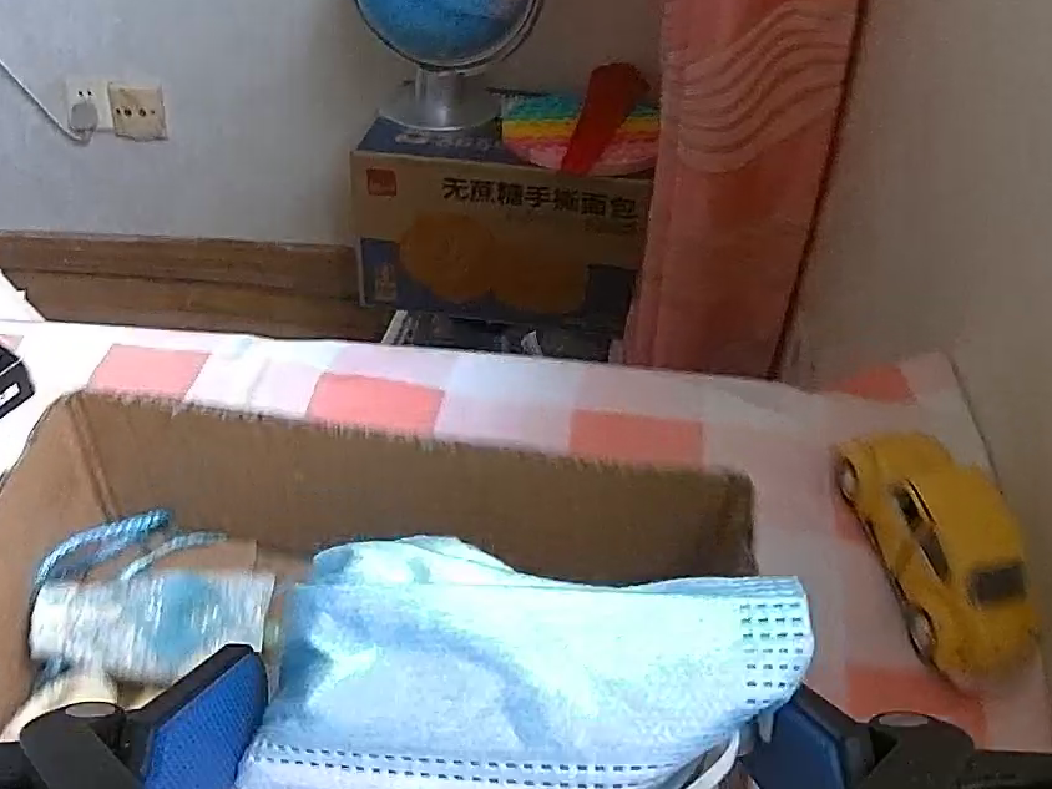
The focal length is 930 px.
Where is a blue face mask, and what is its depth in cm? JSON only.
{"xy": [460, 702], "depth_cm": 11.2}
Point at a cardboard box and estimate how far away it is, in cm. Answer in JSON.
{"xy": [468, 229], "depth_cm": 99.9}
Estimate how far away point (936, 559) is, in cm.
30.1
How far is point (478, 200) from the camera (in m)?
0.972
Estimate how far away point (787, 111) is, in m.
0.695
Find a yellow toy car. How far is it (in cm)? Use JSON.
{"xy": [939, 522], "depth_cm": 30.5}
